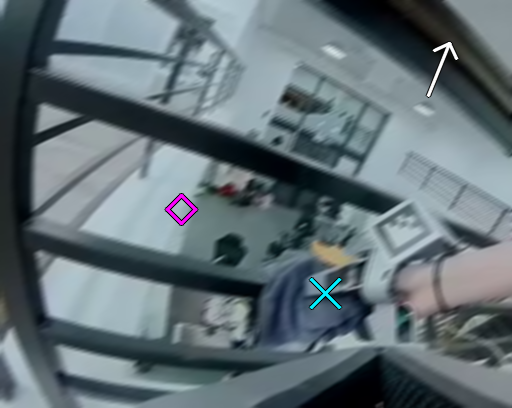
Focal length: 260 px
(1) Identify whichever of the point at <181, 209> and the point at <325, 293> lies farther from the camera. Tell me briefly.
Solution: the point at <181, 209>
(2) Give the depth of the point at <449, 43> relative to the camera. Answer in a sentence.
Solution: It's roughly 0.232 m from the lens.
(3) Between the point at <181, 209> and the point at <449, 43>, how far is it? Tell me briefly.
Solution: Estimated: 1.523 m.
